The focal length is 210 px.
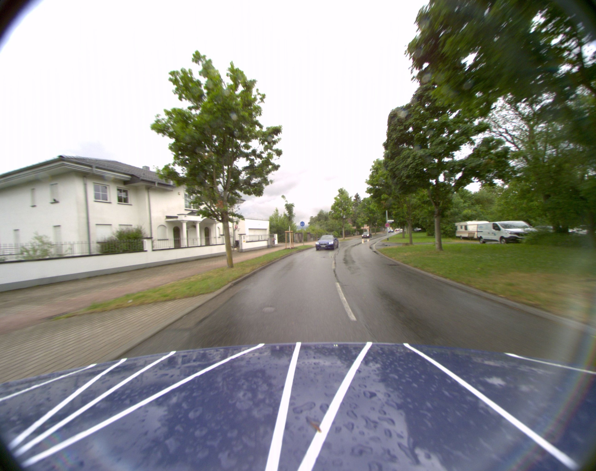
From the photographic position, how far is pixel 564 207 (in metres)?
10.5

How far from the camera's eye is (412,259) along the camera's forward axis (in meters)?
11.2

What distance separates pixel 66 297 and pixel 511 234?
996 inches

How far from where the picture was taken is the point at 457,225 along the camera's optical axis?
30.4 m

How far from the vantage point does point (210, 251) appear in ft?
54.3

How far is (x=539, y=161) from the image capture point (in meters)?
11.6

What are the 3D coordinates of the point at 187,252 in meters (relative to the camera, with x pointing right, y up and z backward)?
(-7.82, -1.01, -14.62)

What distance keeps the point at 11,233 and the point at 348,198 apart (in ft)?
136

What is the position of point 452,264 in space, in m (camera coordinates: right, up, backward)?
(6.51, -1.13, -8.87)

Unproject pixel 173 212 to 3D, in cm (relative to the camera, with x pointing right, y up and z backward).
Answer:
(-1140, 226, -1900)

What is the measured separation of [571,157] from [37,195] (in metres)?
32.9

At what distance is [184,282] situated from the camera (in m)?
8.41

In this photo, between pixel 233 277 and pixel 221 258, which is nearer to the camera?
pixel 233 277

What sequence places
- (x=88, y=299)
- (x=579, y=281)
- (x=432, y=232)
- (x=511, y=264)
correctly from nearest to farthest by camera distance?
(x=579, y=281)
(x=88, y=299)
(x=511, y=264)
(x=432, y=232)

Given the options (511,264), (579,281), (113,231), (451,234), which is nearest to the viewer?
(579,281)

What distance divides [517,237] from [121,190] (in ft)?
97.9

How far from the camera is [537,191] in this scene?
36.3ft

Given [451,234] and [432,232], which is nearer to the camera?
[451,234]

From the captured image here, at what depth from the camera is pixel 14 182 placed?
14945 millimetres

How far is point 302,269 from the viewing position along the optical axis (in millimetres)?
9805

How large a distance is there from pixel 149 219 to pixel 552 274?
2250 cm

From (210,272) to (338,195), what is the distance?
37.4 metres

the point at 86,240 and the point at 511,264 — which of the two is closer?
the point at 511,264
